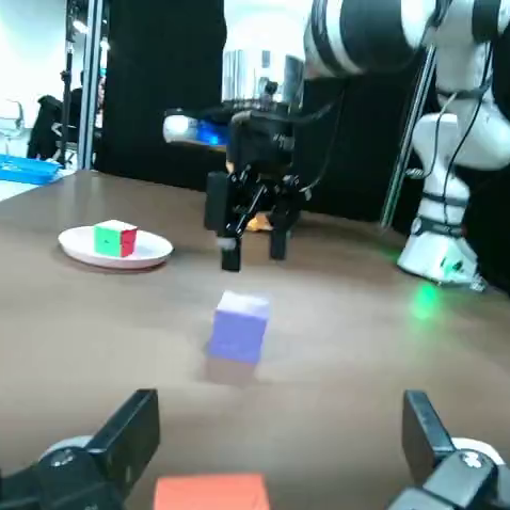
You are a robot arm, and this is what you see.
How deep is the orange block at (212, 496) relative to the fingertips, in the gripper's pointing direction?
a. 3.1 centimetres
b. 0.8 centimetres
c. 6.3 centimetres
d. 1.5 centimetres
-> c. 6.3 centimetres
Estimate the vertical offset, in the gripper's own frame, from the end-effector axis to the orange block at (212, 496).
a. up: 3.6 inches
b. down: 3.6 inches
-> b. down: 3.6 inches
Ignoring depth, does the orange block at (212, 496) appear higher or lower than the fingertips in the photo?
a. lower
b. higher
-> a. lower
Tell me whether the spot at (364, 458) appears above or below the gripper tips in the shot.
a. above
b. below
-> b. below
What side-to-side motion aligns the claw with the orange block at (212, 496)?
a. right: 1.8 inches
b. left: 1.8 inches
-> b. left: 1.8 inches
